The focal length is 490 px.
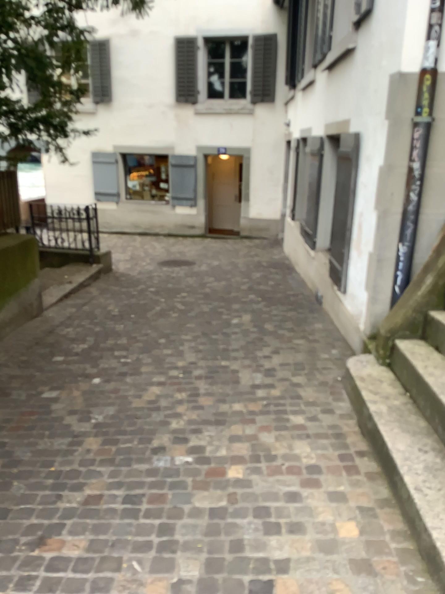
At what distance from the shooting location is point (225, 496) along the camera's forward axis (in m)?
2.35

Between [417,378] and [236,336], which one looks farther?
[236,336]

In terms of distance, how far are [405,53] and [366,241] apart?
1.40 meters

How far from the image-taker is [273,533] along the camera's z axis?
2.10 metres

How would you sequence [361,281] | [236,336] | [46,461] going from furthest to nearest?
[236,336] > [361,281] > [46,461]

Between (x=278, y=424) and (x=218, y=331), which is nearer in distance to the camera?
(x=278, y=424)

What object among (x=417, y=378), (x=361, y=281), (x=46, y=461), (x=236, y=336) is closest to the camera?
(x=46, y=461)

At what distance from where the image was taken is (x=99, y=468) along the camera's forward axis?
8.52 ft

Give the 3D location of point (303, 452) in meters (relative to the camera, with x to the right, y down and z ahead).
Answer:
(0.45, 0.89, 2.70)

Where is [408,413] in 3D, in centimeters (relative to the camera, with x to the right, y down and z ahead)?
(103, 68, 270)

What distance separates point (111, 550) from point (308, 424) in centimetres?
140

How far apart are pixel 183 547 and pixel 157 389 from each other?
1614 mm

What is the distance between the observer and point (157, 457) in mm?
2697

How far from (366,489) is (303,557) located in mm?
563

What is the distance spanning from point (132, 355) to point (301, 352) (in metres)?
1.48

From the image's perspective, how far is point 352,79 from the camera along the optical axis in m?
4.72

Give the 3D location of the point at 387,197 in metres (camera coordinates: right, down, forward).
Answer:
(1.22, -0.69, 3.62)

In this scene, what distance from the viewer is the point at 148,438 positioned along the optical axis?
2.89m

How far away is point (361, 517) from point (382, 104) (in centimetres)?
279

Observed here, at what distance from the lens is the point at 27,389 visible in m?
3.62

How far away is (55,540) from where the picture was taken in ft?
6.83

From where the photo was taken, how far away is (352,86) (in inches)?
186
